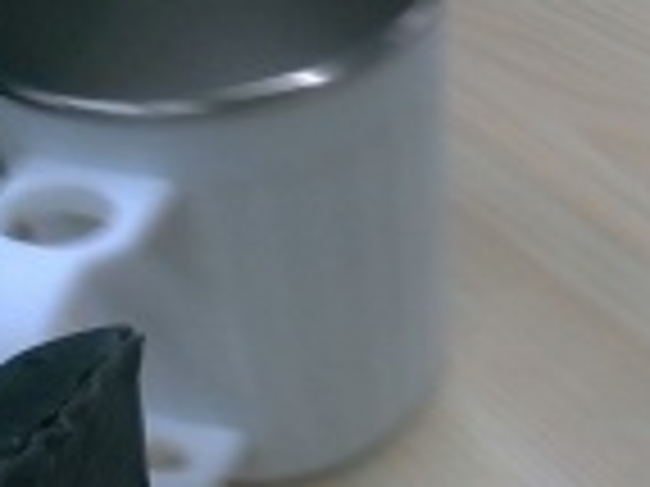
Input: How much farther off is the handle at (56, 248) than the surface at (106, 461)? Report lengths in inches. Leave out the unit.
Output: 2.4
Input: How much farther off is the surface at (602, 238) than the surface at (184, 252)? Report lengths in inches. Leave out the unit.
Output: 4.0
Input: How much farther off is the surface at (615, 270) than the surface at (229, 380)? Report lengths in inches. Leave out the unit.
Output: 2.7
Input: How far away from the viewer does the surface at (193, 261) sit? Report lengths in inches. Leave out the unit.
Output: 6.6
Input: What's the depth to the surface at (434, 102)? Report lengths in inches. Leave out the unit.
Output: 6.9
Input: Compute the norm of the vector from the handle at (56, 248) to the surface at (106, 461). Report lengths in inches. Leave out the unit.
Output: 2.6
